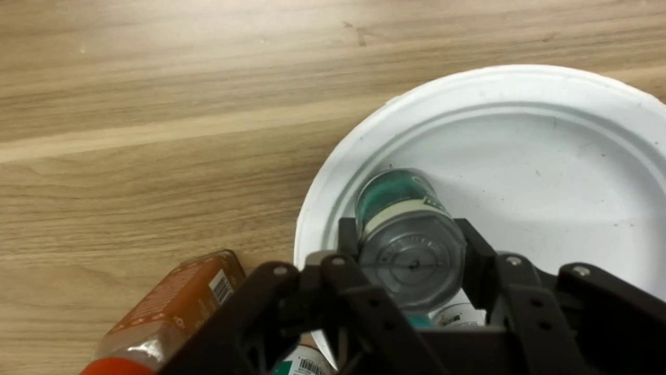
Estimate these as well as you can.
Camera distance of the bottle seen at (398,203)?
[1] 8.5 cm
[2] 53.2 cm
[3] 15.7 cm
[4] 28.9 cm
3
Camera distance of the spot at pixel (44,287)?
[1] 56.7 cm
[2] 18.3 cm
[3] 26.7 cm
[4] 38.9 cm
3
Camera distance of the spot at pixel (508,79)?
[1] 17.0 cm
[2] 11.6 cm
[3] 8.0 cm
1
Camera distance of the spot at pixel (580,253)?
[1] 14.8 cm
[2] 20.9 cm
2
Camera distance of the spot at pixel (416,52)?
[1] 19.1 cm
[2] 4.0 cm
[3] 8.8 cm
1
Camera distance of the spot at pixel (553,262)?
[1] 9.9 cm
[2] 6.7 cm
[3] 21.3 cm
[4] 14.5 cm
3
